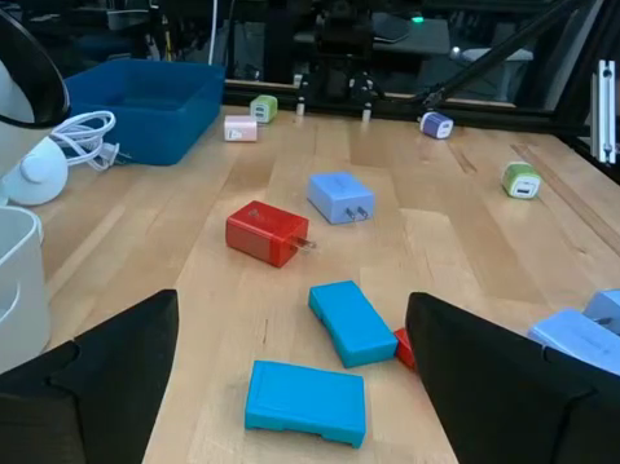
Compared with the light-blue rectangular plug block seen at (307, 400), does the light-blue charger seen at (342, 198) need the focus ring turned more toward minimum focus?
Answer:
No
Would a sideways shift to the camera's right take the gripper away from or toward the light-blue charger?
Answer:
Toward
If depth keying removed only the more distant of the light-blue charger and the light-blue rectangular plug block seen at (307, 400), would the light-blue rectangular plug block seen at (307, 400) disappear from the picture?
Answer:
No
